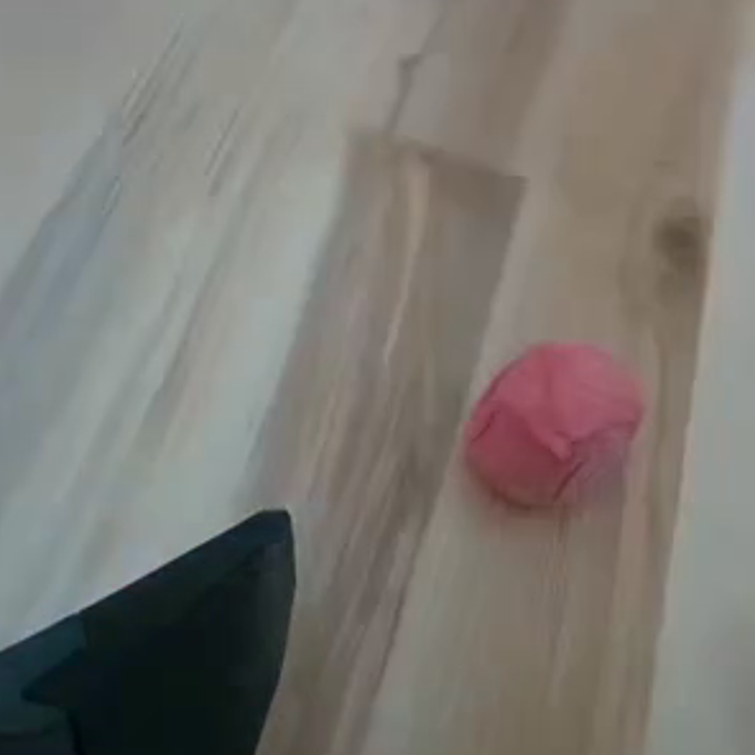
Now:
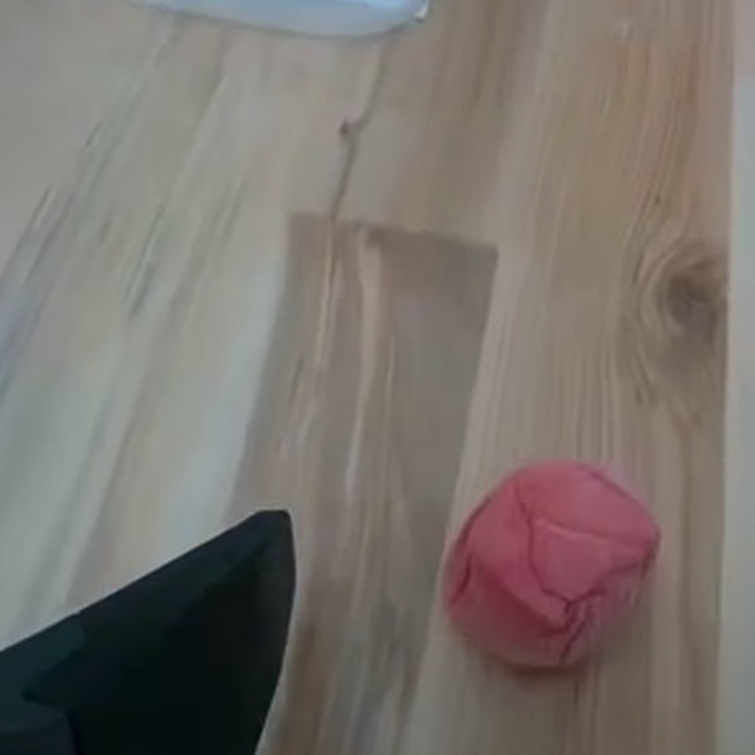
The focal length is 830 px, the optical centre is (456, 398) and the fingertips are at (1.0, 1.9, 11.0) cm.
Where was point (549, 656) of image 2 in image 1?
[547, 492]
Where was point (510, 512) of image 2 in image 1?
[534, 371]
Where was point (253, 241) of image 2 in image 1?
[317, 146]
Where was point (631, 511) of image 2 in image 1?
[626, 382]
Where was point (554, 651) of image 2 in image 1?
[553, 485]
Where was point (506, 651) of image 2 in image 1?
[511, 486]
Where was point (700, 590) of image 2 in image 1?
[664, 478]
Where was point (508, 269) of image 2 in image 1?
[534, 198]
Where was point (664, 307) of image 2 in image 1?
[659, 248]
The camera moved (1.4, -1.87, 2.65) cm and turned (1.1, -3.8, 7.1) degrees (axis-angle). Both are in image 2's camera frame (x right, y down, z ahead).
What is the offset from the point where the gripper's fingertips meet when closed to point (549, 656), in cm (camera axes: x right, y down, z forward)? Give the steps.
Match in image 1: (547, 492)
Lens distortion: small
Without the rotation = (547, 492) rotated by (-1.1, 3.8, -7.1) degrees = (615, 494)
Disparity in y = 494 − 656 = -162 px
Pixels from centre = 494 − 398 = 96 px
Depth = (focal length × move down − pixels from centre × move ahead) ÷ disparity = (830 × (-1.87) − 96 × 2.65) ÷ (-162) = (-1552.1 − 254.4) ÷ (-162) = -1806.5 ÷ (-162) = 11.2 cm
Right of the camera = (x − centre x) × depth ÷ focal length = (549 − 456) × 11.2 ÷ 830 = 1.3 cm
Down from the camera = (y − centre y) × depth ÷ focal length = (656 − 398) × 11.2 ÷ 830 = 3.5 cm
From the fingertips = (right, down, depth) − fingertips = (1.3, 3.5, 11.2) − (1.0, 1.9, 11.0) = (0.3, 1.6, 0.2) cm
Between the fingers? maybe
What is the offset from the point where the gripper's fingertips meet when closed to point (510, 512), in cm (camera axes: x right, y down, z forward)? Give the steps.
Match in image 1: (534, 371)
Lens distortion: small
Without the rotation = (534, 371) rotated by (-1.1, 3.8, -7.1) degrees = (587, 374)
Disparity in y = 374 − 512 = -138 px
Pixels from centre = 374 − 398 = -24 px
Depth = (focal length × move down − pixels from centre × move ahead) ÷ disparity = (830 × (-1.87) − (-24) × 2.65) ÷ (-138) = (-1552.1 − (-63.6)) ÷ (-138) = -1488.5 ÷ (-138) = 10.8 cm
Right of the camera = (x − centre x) × depth ÷ focal length = (510 − 456) × 10.8 ÷ 830 = 0.7 cm
Down from the camera = (y − centre y) × depth ÷ focal length = (512 − 398) × 10.8 ÷ 830 = 1.5 cm
From the fingertips = (right, down, depth) − fingertips = (0.7, 1.5, 10.8) − (1.0, 1.9, 11.0) = (-0.3, -0.4, -0.2) cm
Between the fingers? yes
